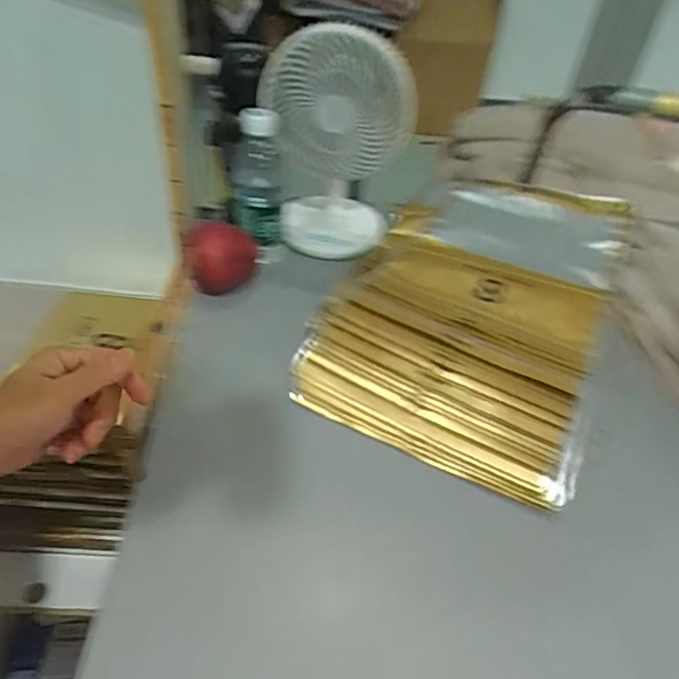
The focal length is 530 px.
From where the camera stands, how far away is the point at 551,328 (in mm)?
552

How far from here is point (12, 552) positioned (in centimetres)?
73.5

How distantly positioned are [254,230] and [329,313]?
16.8cm

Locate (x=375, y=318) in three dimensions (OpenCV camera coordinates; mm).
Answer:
(35, -20, 523)

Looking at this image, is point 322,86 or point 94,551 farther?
point 94,551

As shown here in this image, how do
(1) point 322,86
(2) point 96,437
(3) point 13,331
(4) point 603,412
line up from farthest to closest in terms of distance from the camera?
(3) point 13,331 > (1) point 322,86 > (4) point 603,412 > (2) point 96,437

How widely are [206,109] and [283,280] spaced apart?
0.216 metres

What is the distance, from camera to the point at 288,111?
23.26 inches

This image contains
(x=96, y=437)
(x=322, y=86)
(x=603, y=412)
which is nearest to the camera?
(x=96, y=437)

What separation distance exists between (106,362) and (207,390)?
0.428 feet

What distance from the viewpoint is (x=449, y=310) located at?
1.835ft

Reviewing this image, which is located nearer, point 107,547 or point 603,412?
point 603,412

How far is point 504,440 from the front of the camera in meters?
0.452

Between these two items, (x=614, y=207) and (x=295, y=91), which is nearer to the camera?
(x=295, y=91)

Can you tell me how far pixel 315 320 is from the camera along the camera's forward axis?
1.790 ft

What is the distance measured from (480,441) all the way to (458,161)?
37.94 inches

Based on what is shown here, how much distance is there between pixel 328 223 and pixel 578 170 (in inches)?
21.95

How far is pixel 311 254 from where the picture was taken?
2.201 feet

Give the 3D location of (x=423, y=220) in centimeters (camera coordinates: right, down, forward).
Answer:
(11.6, -16.4, 73.3)

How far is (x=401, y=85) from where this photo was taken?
590mm

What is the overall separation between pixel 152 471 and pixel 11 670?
0.683m

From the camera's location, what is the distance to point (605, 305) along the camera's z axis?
0.608 m

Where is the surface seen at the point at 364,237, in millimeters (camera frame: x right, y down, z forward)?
(32, -132, 687)
